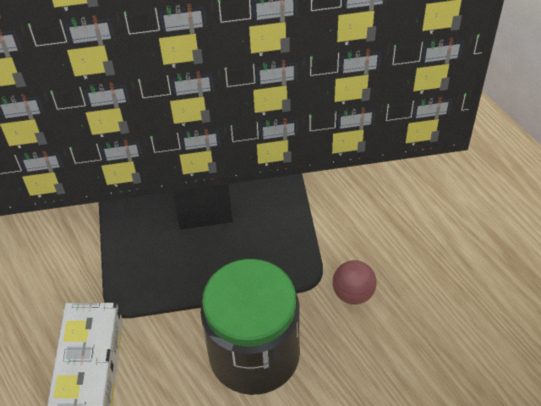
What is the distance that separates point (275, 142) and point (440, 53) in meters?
0.167

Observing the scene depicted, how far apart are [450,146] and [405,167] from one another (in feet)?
0.374

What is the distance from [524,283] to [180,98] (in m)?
0.389

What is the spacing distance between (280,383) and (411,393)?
4.73 inches

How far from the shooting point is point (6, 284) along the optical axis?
87.1 cm

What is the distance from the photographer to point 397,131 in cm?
80.4

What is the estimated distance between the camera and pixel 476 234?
2.921ft

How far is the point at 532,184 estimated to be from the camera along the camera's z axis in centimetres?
92.6

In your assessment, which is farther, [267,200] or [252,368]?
[267,200]

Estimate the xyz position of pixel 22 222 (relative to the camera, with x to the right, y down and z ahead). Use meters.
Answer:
(-0.263, 0.020, 0.917)

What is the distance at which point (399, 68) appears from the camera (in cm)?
73.7

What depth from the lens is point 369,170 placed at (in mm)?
944

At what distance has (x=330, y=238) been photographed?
893mm

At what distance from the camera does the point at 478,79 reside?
2.507 feet

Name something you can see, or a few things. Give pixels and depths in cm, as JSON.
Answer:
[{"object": "jar", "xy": [251, 326], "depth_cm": 71.3}, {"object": "ball", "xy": [354, 282], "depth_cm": 81.5}]

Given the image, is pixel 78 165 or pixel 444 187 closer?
pixel 78 165

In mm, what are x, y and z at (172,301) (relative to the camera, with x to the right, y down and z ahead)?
(-96, 96, 842)

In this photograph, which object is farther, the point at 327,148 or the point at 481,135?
the point at 481,135
